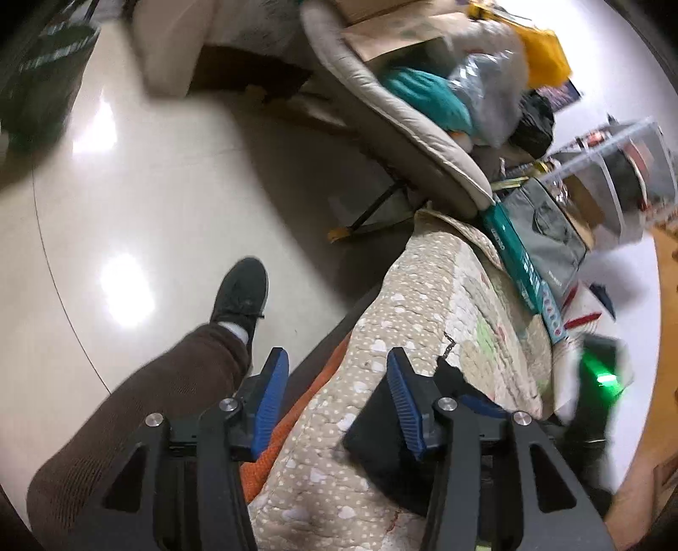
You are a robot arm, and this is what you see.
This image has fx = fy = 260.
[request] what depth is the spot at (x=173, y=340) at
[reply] 37.0cm
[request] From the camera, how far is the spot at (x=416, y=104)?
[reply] 44.5cm
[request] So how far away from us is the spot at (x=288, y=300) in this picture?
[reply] 58.1cm
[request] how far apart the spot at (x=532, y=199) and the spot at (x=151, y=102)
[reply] 129.2cm
